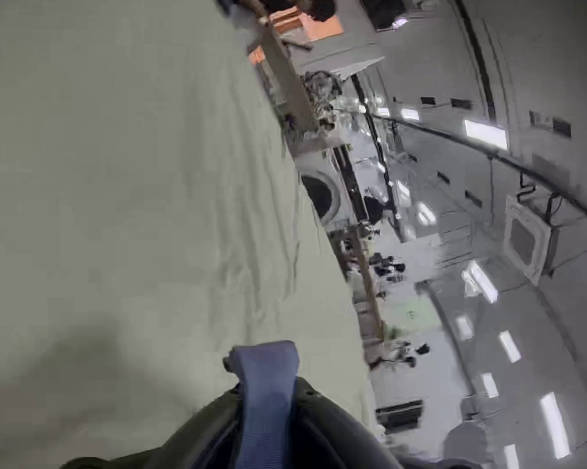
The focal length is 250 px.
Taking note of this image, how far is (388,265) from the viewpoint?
4.698m

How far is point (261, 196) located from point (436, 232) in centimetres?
810.1

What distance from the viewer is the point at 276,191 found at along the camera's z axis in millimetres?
579

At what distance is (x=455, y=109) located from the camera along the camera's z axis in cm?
611.4

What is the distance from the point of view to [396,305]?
5619 mm

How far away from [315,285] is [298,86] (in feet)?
4.279

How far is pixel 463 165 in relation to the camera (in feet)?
22.968

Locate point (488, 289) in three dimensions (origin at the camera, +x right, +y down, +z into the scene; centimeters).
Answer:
(437.6, 104.1, 436.9)

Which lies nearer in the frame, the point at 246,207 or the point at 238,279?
the point at 238,279

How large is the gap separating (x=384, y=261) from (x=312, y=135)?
4013mm

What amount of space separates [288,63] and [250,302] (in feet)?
5.108

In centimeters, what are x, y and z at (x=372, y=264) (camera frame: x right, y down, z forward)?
(171.4, 61.0, 518.5)

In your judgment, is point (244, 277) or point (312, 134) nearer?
point (244, 277)

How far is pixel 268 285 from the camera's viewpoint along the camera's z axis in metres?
0.365

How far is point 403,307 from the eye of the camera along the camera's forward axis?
550.3cm

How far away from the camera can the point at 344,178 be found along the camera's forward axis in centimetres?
162.3

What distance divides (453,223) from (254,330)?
8.530 meters

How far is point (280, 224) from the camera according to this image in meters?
0.516

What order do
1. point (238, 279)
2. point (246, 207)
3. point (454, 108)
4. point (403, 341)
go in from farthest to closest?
point (454, 108)
point (403, 341)
point (246, 207)
point (238, 279)

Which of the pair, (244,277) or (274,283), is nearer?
(244,277)

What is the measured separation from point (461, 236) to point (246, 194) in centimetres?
792.9

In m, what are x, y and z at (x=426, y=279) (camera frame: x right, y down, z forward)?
(4.412, 1.361, 7.390)

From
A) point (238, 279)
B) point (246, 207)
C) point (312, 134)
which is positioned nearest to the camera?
point (238, 279)
